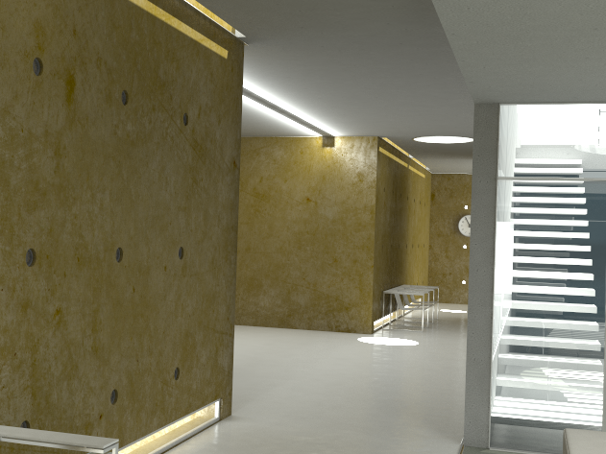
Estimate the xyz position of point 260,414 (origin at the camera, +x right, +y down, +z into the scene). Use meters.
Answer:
(-0.38, 1.68, 7.61)

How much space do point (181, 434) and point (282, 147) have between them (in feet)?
28.4

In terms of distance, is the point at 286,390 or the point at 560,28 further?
the point at 286,390

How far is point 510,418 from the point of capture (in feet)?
21.9

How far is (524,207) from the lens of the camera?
263 inches

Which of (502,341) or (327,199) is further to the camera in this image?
(327,199)

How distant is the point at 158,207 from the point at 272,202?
879cm

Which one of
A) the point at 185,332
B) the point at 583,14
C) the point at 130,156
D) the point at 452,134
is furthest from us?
the point at 452,134

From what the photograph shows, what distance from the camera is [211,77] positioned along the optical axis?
6.81m

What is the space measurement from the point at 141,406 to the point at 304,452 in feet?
4.40

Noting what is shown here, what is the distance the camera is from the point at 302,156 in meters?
14.6

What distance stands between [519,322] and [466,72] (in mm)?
2174

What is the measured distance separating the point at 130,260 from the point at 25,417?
140 cm

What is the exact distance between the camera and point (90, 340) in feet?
16.5

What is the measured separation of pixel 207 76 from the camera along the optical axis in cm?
673

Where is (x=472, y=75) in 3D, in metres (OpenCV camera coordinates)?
(1.11, -0.99, 5.64)

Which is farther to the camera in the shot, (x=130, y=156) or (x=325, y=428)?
(x=325, y=428)

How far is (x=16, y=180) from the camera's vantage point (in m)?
4.24

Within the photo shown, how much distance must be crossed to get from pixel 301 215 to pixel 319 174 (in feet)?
2.52

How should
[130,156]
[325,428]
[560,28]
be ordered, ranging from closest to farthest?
[560,28]
[130,156]
[325,428]

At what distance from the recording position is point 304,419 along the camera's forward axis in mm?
7457

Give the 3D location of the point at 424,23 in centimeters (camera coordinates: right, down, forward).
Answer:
(95, -159, 670)

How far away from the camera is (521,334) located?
668 centimetres
